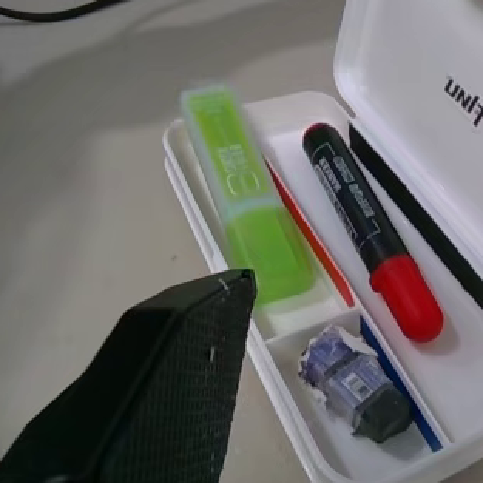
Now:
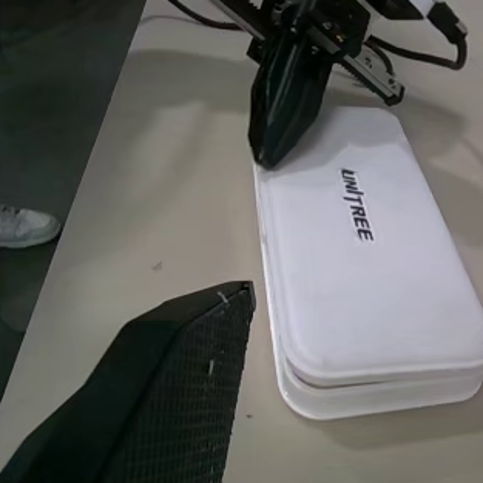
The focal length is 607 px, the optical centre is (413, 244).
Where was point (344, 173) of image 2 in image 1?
moved
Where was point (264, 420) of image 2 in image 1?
out of view
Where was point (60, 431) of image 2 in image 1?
on the gripper
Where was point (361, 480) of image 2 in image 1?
out of view
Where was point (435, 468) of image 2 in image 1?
out of view
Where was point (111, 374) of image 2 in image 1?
on the gripper
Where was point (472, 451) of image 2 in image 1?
out of view
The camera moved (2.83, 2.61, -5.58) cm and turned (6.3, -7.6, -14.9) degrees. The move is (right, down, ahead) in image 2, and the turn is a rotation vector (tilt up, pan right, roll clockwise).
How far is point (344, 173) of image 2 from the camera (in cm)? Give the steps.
Match in image 1: it moved, so can't triangulate
Depth by eye ≈ 31.7 cm
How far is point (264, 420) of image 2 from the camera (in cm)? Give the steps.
Match in image 1: out of view, so can't triangulate
Depth by eye ≈ 23.6 cm
